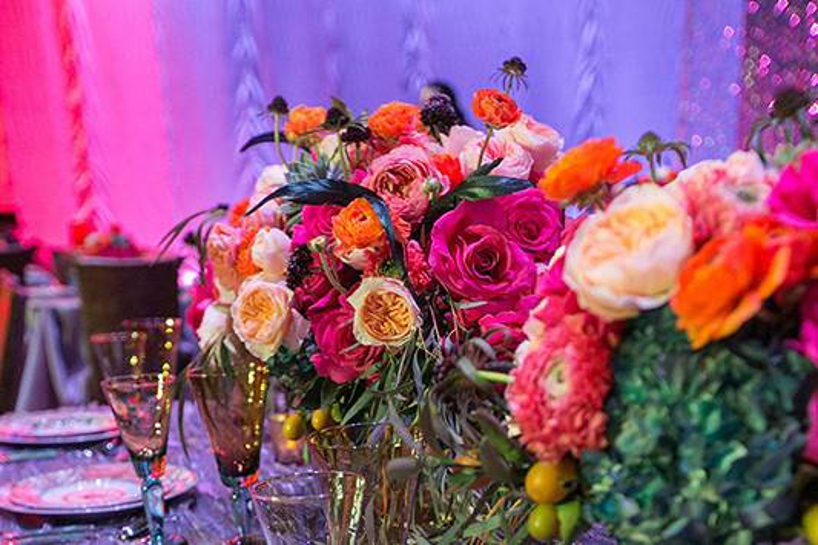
[INFO] the pink rose at (479, 254) physical width: 93 mm
[INFO] the cream rose at (629, 254) est. width: 84 mm
[INFO] depth reading for the pink dahlia at (562, 379): 959 mm
[INFO] closer one (the cream rose at (629, 254), the pink rose at (479, 254)): The cream rose
[INFO] est. length of the pink dahlia at (562, 379): 104 mm
